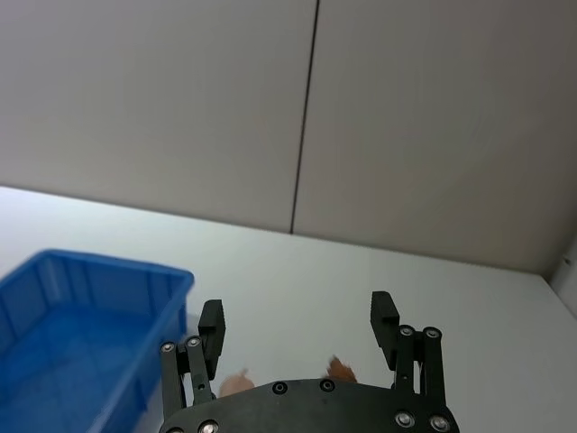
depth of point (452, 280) 54.8 centimetres.
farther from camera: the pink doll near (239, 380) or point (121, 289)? Point (121, 289).
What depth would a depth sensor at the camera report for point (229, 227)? 61.8 centimetres.
